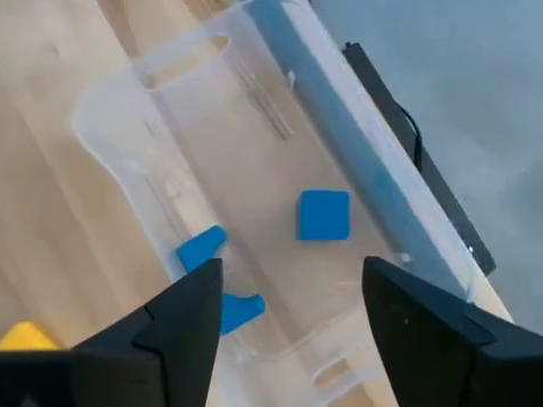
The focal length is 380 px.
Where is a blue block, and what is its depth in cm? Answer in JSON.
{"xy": [322, 203], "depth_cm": 23.1}
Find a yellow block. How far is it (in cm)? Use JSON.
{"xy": [25, 338], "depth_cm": 23.8}
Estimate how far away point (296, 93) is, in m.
0.277
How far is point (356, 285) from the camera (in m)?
0.261
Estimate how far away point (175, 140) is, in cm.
27.1
